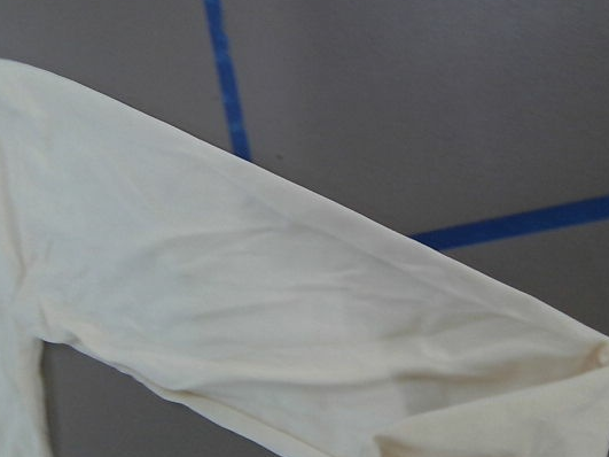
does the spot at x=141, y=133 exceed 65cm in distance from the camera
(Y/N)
N

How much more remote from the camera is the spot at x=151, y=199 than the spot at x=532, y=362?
around 7.3cm

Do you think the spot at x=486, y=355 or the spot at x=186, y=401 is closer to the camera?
the spot at x=486, y=355

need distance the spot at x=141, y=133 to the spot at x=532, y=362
around 23.6cm

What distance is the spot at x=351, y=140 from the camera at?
around 26.2cm

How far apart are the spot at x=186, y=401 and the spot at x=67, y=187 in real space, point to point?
around 14.6cm

